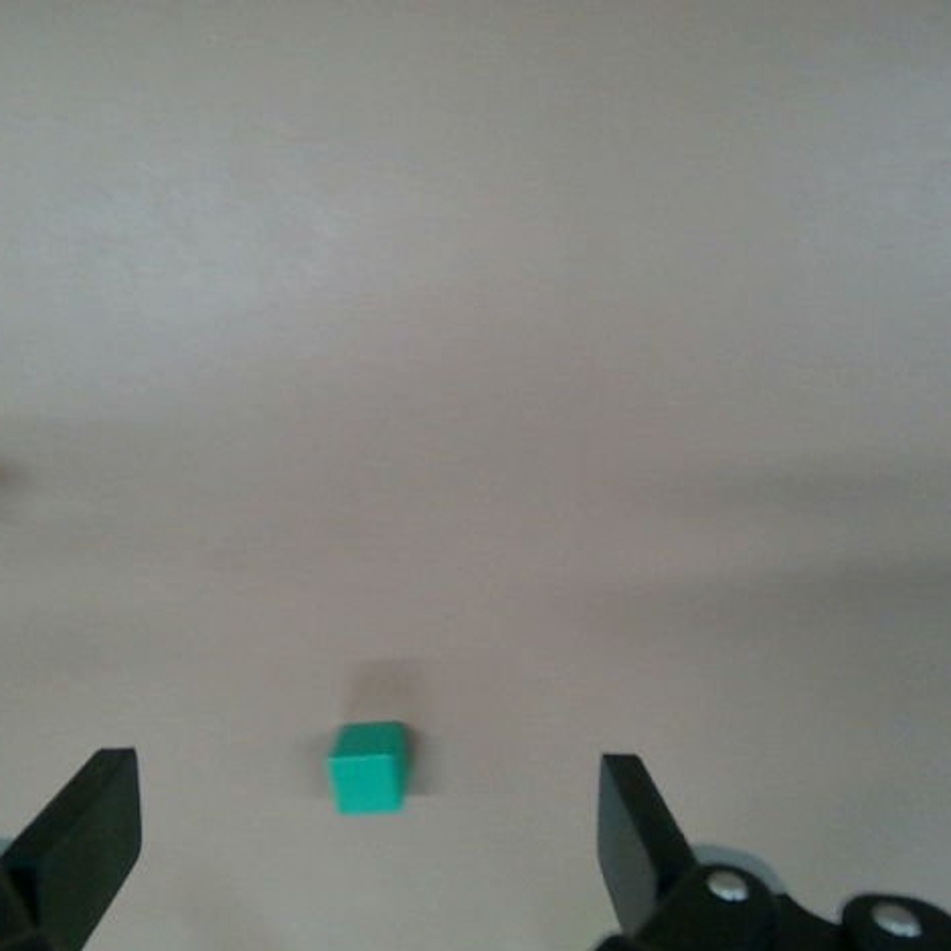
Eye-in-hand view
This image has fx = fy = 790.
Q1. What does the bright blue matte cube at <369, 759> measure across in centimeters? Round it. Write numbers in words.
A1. Six centimetres

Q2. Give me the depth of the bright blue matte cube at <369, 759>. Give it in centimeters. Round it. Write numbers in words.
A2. Fifty-eight centimetres

